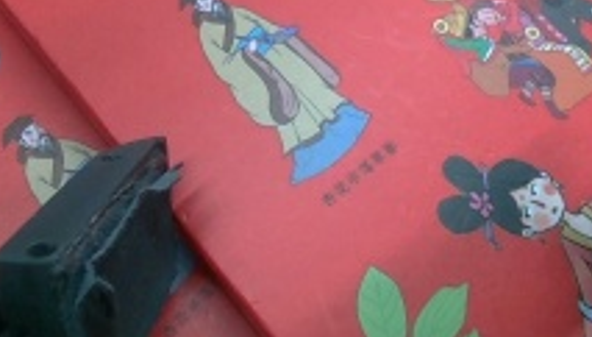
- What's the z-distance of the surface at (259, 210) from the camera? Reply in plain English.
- Along the camera's viewing axis, the surface at (259, 210) is 93 mm out.
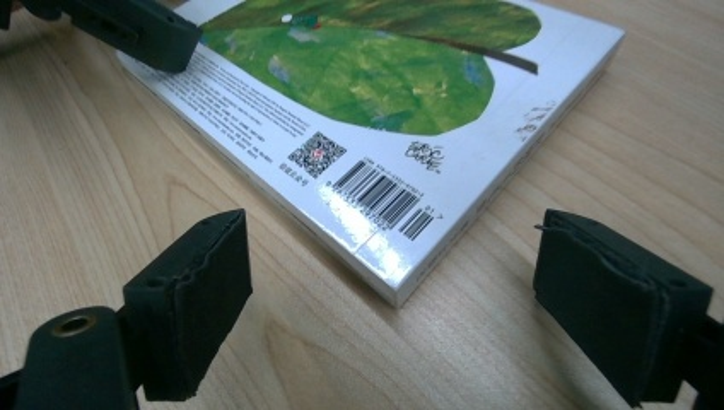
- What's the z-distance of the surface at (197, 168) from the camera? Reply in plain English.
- Along the camera's viewing axis, the surface at (197, 168) is 143 mm out.
